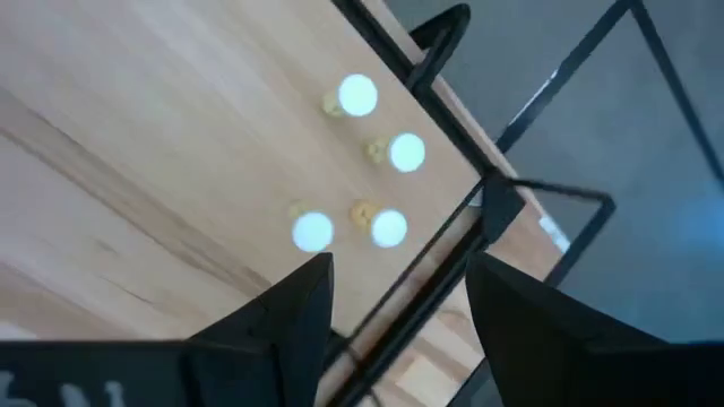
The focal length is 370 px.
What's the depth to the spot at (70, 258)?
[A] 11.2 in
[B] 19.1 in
[A]
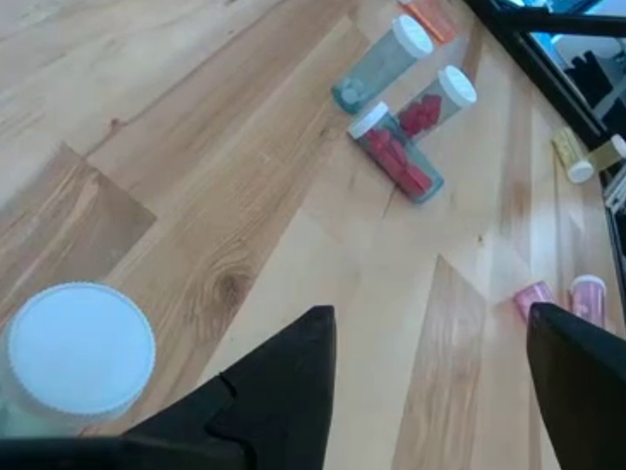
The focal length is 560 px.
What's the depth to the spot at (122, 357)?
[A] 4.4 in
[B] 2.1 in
[A]
